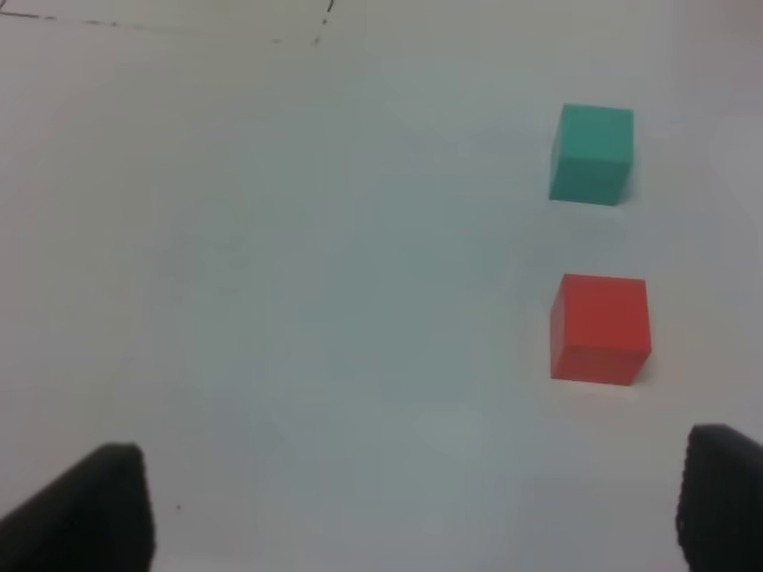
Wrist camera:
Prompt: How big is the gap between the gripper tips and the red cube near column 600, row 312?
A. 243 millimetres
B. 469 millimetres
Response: A.

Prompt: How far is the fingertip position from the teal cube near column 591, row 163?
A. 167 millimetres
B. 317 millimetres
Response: B.

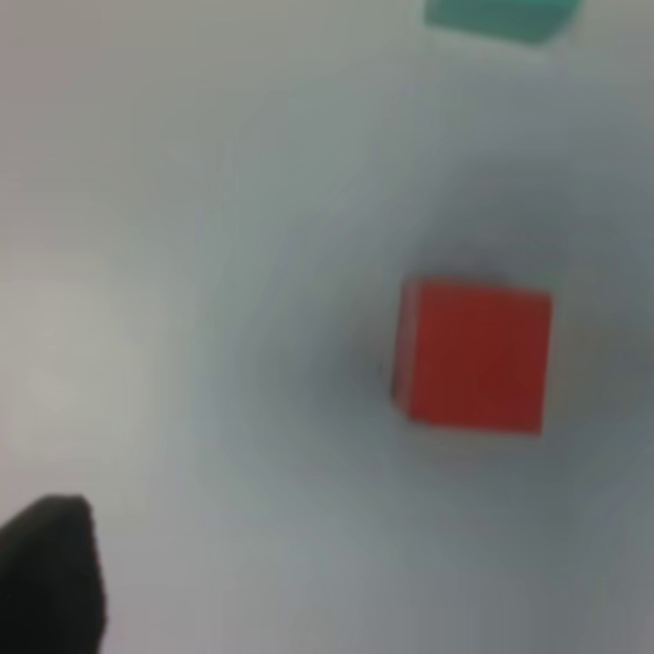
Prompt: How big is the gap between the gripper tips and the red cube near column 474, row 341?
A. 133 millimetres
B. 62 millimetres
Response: A.

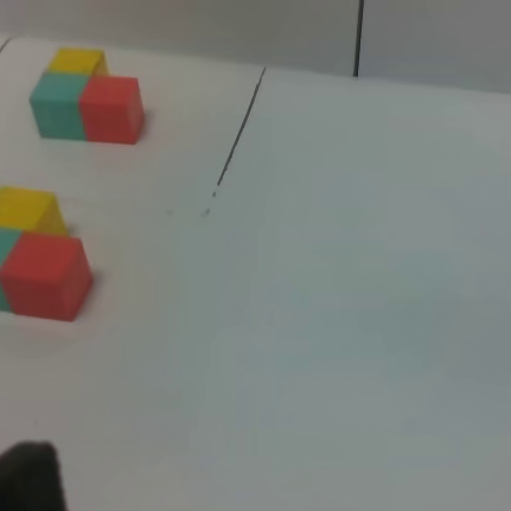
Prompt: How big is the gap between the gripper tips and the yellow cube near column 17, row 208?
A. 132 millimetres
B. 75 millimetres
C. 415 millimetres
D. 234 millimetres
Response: C.

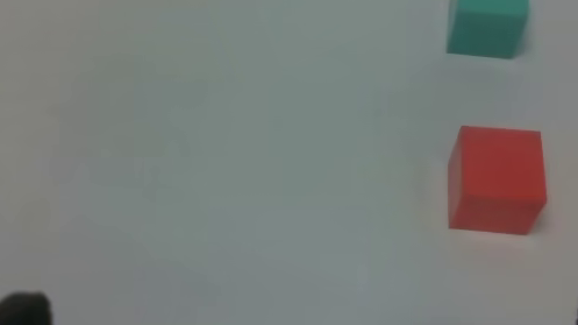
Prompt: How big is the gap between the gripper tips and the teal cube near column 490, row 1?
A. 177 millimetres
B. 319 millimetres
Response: B.

